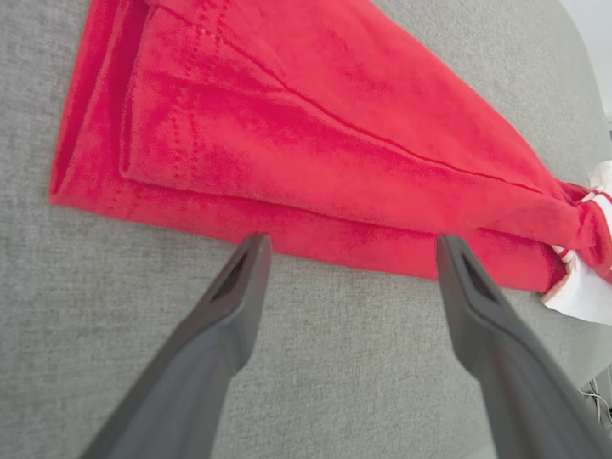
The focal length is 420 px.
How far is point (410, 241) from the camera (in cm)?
17.8
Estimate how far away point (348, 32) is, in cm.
14.5
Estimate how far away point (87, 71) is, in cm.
10.7
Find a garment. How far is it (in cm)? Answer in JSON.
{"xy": [269, 117], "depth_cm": 12.7}
